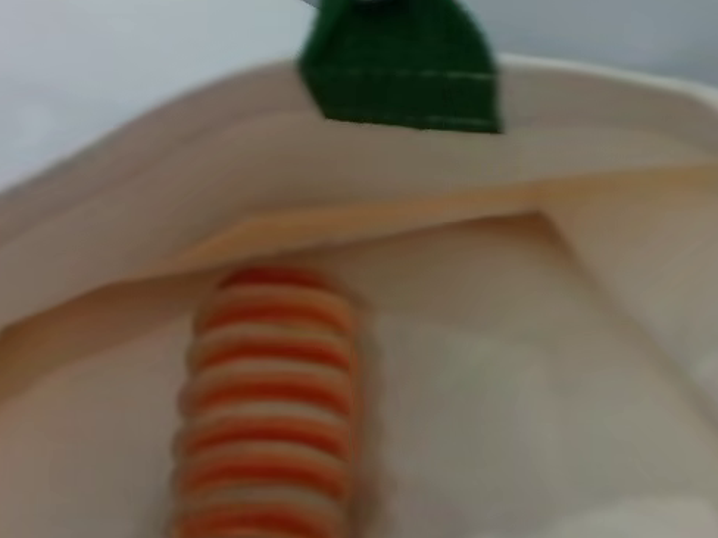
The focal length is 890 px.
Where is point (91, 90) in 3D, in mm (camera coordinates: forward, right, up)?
(527, -156, 104)

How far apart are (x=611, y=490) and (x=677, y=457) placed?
0.03 m

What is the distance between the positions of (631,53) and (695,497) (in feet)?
0.59

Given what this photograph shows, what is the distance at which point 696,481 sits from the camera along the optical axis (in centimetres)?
29.4

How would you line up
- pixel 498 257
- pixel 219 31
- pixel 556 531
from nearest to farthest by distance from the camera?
pixel 556 531 < pixel 498 257 < pixel 219 31

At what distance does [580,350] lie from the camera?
1.108 ft

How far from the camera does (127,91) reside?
1.705 feet

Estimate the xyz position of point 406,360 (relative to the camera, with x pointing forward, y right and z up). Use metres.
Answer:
(0.346, 0.019, -0.036)

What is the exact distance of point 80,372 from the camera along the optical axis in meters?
0.35

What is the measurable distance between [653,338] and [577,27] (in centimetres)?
14.1

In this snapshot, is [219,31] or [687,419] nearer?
[687,419]

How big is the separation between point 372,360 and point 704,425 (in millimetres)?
121

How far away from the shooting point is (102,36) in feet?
1.88

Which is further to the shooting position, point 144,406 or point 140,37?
point 140,37

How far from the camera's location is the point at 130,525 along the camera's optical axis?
0.31m

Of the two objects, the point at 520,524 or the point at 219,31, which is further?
the point at 219,31

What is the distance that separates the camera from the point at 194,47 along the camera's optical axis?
21.40 inches

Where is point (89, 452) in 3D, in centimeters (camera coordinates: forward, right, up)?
(33.0, -10.0, -6.8)

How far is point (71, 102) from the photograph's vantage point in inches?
20.53

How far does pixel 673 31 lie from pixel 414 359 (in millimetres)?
161

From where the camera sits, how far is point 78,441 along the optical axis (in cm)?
33.3

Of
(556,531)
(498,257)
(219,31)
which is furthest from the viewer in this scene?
(219,31)

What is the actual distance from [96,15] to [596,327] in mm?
408
